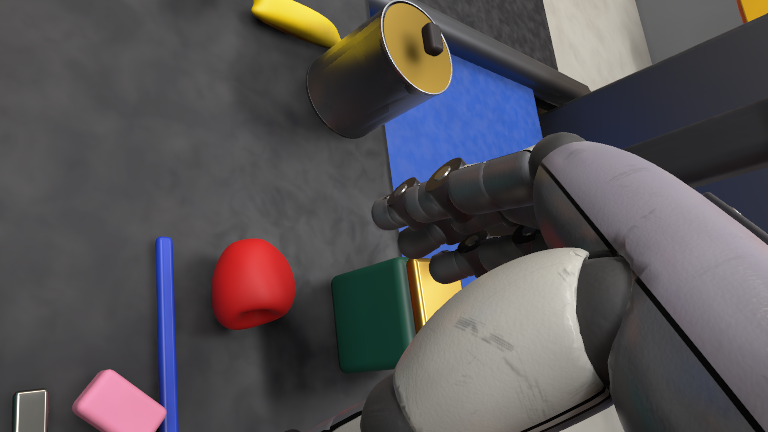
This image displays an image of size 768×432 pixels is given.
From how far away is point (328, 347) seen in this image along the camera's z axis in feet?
1.58

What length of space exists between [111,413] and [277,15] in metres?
0.36

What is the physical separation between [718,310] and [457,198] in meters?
0.09

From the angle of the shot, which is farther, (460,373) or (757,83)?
(757,83)

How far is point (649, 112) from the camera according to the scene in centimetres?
235.0

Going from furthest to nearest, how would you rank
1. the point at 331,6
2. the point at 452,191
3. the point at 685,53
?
the point at 685,53 > the point at 331,6 > the point at 452,191

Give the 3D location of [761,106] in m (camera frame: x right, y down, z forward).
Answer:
(0.201, -0.058, 0.299)

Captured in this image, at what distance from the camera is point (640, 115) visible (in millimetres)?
2376

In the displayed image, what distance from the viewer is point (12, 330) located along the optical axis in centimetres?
33.1

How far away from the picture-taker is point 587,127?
254.7 cm

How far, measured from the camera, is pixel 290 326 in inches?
18.16

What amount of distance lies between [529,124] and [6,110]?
2275mm

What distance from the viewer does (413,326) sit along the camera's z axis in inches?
16.87

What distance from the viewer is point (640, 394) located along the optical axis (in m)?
0.07

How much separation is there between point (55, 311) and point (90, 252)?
4.3 cm

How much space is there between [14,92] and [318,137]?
0.815 ft

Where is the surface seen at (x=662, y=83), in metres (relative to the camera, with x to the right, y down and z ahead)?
(1.153, -0.549, 2.321)

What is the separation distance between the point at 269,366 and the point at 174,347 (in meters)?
0.08

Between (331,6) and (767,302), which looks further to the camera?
(331,6)

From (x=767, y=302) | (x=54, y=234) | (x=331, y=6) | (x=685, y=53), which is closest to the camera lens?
(x=767, y=302)

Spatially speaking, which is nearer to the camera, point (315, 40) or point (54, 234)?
point (54, 234)

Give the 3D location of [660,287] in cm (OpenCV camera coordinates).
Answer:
(3.5, 0.9, 7.0)

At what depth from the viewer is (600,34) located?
3928 millimetres
